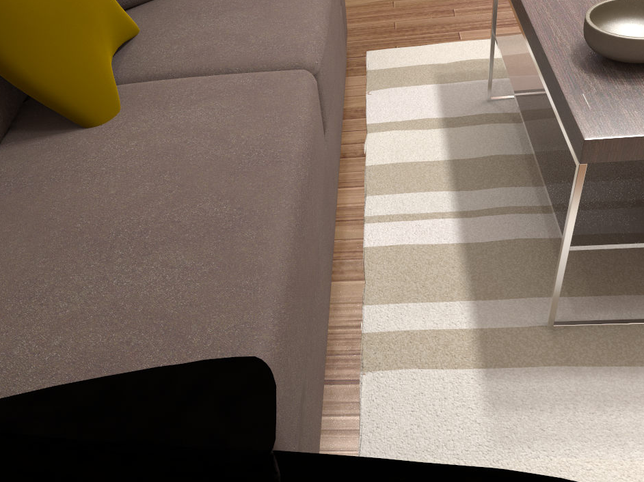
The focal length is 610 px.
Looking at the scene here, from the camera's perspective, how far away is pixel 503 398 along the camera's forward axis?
1.38 m

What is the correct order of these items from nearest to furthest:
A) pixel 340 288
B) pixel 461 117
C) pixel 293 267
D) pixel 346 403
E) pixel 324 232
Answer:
1. pixel 293 267
2. pixel 346 403
3. pixel 324 232
4. pixel 340 288
5. pixel 461 117

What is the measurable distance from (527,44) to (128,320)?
1.22m

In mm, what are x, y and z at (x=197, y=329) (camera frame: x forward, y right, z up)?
(907, -186, -133)

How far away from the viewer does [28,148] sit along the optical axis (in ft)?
4.42

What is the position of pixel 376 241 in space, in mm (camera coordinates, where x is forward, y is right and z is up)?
(1811, 162, -1)

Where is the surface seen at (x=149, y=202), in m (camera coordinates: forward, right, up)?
(1.12, -0.32, 0.07)

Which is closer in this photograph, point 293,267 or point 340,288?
point 293,267

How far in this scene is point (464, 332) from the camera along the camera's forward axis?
152cm

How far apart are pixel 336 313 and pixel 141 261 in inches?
28.4

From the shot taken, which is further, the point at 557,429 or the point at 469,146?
the point at 469,146

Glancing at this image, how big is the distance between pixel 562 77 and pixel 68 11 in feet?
3.60

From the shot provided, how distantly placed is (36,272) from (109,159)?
314mm

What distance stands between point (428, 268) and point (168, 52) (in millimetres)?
931

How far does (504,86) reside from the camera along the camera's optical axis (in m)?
2.36

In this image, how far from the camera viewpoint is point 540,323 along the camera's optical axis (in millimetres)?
1514

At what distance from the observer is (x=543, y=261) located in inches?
65.6

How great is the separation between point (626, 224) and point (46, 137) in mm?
1323

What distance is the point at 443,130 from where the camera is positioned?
220 cm

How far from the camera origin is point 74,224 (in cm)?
110

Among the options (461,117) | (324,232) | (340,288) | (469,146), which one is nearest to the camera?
(324,232)

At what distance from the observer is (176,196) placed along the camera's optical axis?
1124 mm

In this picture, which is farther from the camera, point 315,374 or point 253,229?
point 315,374
